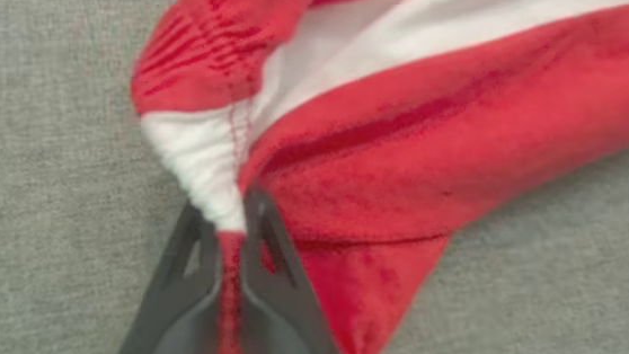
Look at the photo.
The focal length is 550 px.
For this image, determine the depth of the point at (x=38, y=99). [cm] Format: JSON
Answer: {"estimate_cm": 12.7}
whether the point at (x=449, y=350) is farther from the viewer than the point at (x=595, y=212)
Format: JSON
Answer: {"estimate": false}
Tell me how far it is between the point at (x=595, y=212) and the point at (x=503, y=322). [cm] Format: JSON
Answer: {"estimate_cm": 4.0}
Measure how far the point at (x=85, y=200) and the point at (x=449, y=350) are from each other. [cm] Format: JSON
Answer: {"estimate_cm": 8.5}
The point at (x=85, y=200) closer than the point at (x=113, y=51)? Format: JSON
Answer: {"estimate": true}
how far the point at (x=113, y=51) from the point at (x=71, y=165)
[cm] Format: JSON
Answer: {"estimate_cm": 3.6}
